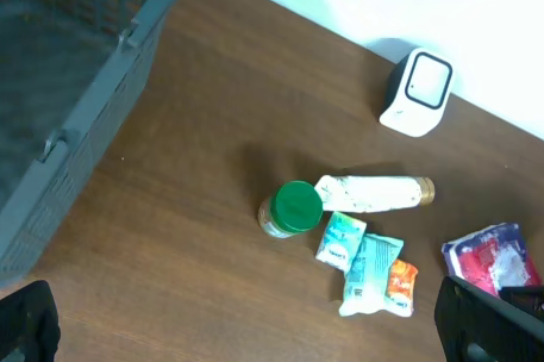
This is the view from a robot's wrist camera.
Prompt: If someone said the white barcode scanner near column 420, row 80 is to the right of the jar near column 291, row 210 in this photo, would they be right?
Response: yes

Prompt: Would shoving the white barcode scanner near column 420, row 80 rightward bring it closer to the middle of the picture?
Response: no

